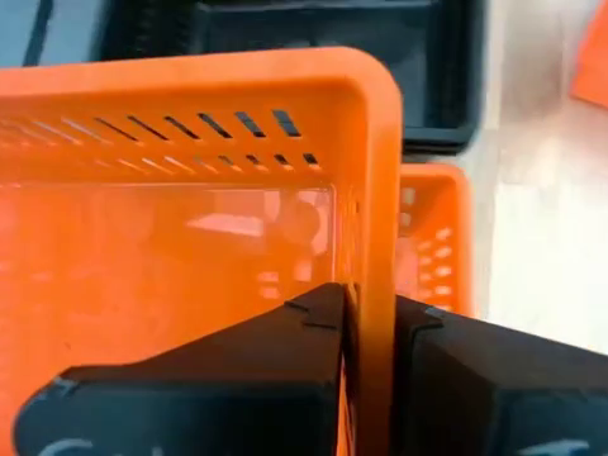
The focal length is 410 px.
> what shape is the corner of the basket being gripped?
it's rounded at the corner.
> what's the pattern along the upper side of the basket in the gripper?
it has rows of small slanted slots cut into it.
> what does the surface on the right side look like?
pale, light wood-like surface
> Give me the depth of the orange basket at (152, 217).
Somewhere near 177 mm.
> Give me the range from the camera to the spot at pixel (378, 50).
The camera is 396 mm from the spot at pixel (378, 50).
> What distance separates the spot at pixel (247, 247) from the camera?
170 mm.
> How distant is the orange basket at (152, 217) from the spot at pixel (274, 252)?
Straight line: 56 mm.
